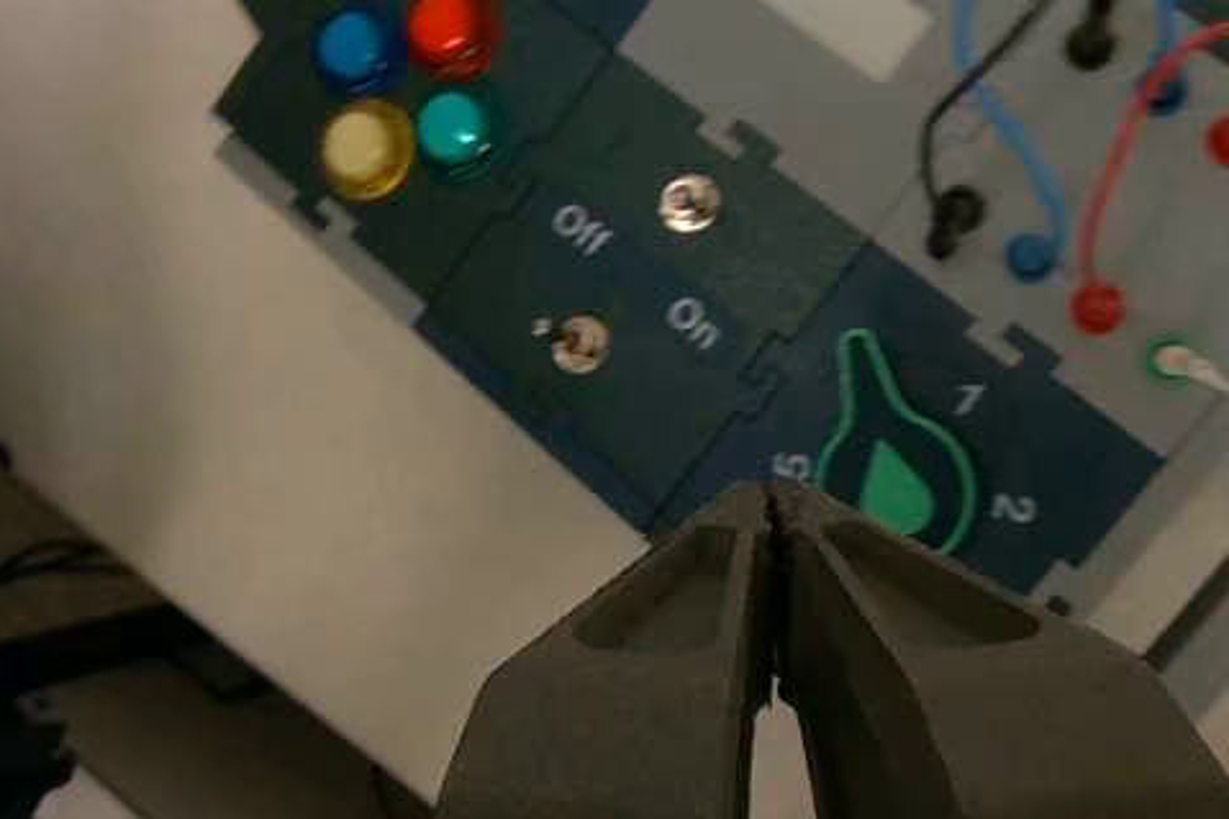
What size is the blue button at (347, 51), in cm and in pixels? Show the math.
True span ≈ 2.9 cm
Endpoints: (314, 51), (404, 51)
Span in the image = 404 - 314 = 90 px
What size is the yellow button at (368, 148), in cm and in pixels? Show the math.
True span ≈ 3.2 cm
Endpoints: (368, 101), (368, 201)
Span in the image = 201 - 101 = 100 px
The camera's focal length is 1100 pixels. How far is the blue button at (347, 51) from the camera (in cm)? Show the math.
Depth = focal length × true span / span in the image = 1100 × 2.9 / 90 = 35.4 cm
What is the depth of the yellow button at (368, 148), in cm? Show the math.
Depth = focal length × true span / span in the image = 1100 × 3.2 / 100 = 35.2 cm
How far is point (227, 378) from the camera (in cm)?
46.6
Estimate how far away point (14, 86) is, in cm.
50.9
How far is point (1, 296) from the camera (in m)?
0.504
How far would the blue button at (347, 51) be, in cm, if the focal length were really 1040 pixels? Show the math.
Depth = focal length × true span / span in the image = 1040 × 2.9 / 90 = 33.5 cm
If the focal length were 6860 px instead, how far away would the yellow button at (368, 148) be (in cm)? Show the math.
Depth = focal length × true span / span in the image = 6860 × 3.2 / 100 = 219.5 cm
